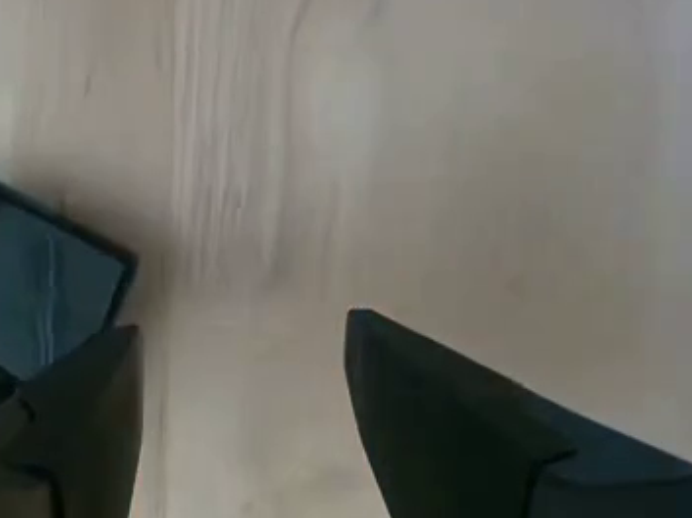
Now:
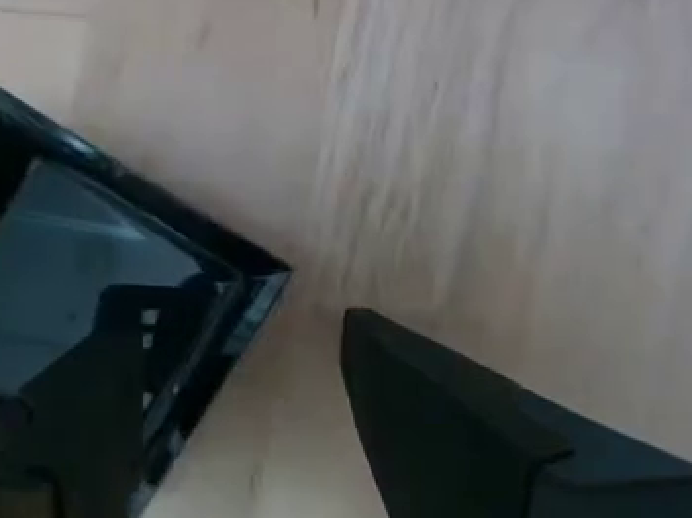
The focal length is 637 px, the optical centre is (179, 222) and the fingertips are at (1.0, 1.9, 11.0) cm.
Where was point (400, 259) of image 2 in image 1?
[238, 237]
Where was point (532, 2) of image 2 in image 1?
[303, 40]
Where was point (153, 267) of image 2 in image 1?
[81, 261]
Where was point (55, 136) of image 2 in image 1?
out of view
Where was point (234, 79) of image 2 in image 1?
[112, 118]
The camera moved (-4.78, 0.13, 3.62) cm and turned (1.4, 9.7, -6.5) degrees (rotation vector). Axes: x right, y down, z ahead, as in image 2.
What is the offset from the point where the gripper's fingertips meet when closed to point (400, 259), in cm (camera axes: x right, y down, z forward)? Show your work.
In image 1: (238, 237)
Lens distortion: small
Without the rotation = (238, 237) rotated by (-1.4, -9.7, 6.5) degrees = (127, 253)
Shift in x = 127 - 400 = -273 px
Pixels from centre = 127 - 179 = -52 px
Depth = (focal length * move right - pixels from centre * move ahead) / shift = (637 * (-4.78) - (-52) * 3.62) / (-273) = (-3044.86 - (-188.24)) / (-273) = -2856.62 / (-273) = 10.5 cm
Right of the camera = (x - centre x) * depth / focal length = (400 - 179) * 10.5 / 637 = 3.6 cm
Down from the camera = (y - centre y) * depth / focal length = (259 - 222) * 10.5 / 637 = 0.6 cm
From the fingertips = (right, down, depth) - fingertips = (3.6, 0.6, 10.5) - (1.0, 1.9, 11.0) = (2.6, -1.3, -0.5) cm
Between the fingers? maybe
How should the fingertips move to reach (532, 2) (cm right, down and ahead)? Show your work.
In image 1: (303, 40)
Lens distortion: small
Without the rotation = (303, 40) rotated by (-1.4, -9.7, 6.5) degrees = (212, 69)
Shift in x = 212 - 532 = -320 px
Pixels from centre = 212 - 179 = 33 px
Depth = (focal length * move right - pixels from centre * move ahead) / shift = (637 * (-4.78) - 33 * 3.62) / (-320) = (-3044.86 - 119.46) / (-320) = -3164.32 / (-320) = 9.9 cm
Right of the camera = (x - centre x) * depth / focal length = (532 - 179) * 9.9 / 637 = 5.5 cm
Down from the camera = (y - centre y) * depth / focal length = (2 - 222) * 9.9 / 637 = -3.4 cm
From the fingertips = (right, down, depth) - fingertips = (5.5, -3.4, 9.9) - (1.0, 1.9, 11.0) = (4.5, -5.3, -1.1) cm
Between the fingers? no
